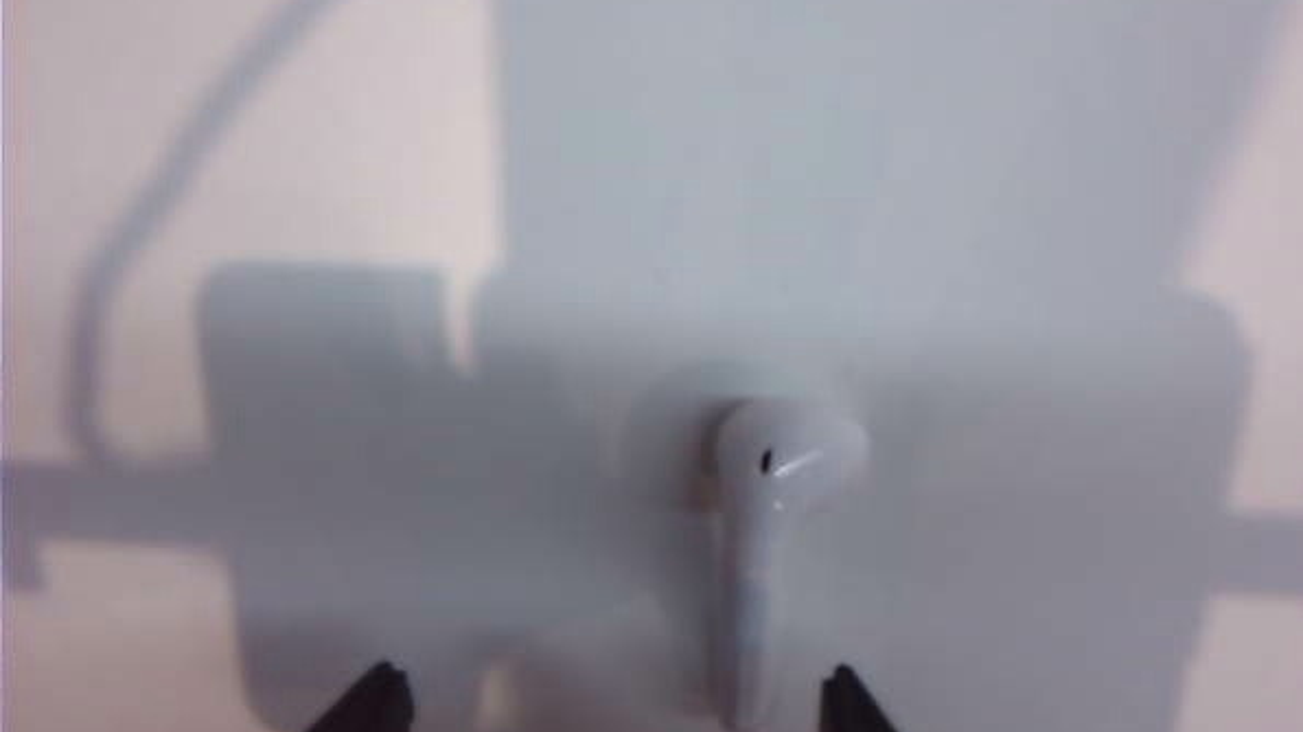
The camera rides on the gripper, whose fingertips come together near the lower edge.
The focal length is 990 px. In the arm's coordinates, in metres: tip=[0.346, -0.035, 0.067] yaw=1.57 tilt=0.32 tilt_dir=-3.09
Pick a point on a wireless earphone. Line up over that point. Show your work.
Wireless earphone: at (756, 542)
Going straight down, the gripper lands at: (651, 553)
Error right in the image ≈ 0.013 m
Error up in the image ≈ 0.002 m
Image right, in the arm's axes = (cos(yaw), sin(yaw)) = (cos(1.57), sin(1.57)) = (0.001, 1.000)
Image up, in the arm's axes = (-sin(yaw), cos(yaw)) = (-1.000, 0.001)
Move = error right × image right + error up × image up = 0.013 × (0.001, 1.000) + 0.002 × (-1.000, 0.001) = (-0.002, 0.013) m
Goal = tip + move = (0.346, -0.035) + (-0.002, 0.013) = (0.344, -0.022) m
Length of the move = √((-0.002)² + 0.013²) = 0.013 m
Lined up to begin with (within 0.02 m)? 0.013 < 0.02, so yes
